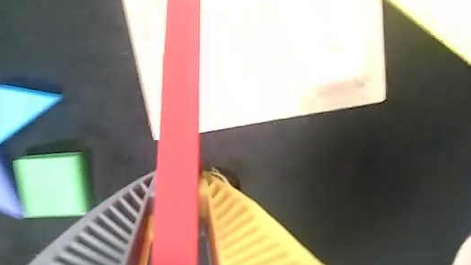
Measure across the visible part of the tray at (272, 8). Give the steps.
Physical size ≈ 12.1 cm
Edges: (127, 24), (381, 10)
Size in pixels = √((381 - 127)² + (24 - 10)²) = 254 px
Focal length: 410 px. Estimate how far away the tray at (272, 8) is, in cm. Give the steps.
Depth = focal length · physical size / size in pixels = 410 · 12.1 / 254 = 19.5 cm
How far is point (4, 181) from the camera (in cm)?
22.6
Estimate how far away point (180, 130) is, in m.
0.102
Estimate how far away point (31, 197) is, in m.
0.227
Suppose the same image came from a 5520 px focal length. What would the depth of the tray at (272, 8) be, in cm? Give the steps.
Depth = focal length · physical size / size in pixels = 5520 · 12.1 / 254 = 263.0 cm
